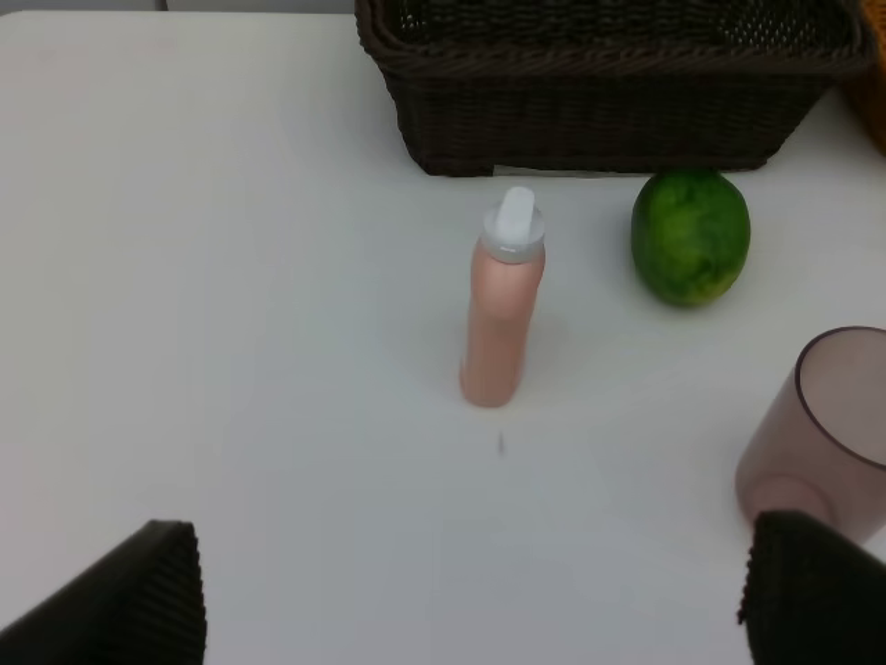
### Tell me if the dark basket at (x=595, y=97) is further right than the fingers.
Yes.

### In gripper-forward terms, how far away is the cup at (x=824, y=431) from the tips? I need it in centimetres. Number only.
17.8

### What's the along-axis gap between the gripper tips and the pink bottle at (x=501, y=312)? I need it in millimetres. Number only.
243

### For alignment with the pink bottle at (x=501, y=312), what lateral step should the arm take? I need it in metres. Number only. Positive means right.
0.021

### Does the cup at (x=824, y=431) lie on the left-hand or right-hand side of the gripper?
right

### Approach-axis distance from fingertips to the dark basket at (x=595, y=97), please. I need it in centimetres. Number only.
39.3

